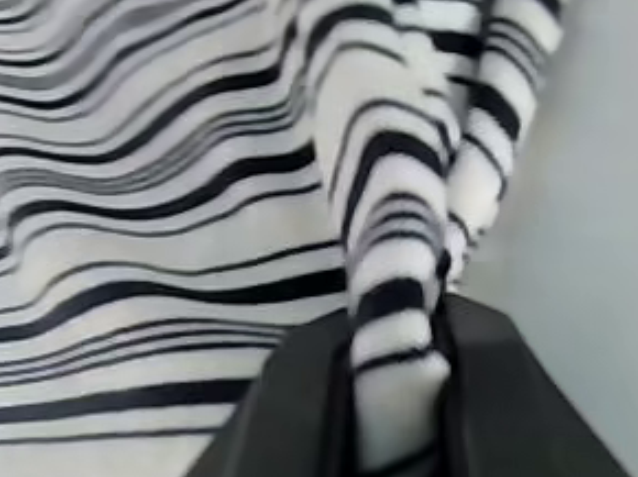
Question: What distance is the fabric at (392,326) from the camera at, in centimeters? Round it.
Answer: 7 cm

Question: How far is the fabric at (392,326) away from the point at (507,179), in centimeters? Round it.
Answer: 4 cm

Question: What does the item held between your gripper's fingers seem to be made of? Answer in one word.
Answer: Fabric

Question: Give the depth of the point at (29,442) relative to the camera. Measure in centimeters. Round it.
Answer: 13 cm

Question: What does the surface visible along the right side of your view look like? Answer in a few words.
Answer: A plain, smooth grey surface

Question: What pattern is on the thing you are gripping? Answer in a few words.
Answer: Black and white stripes

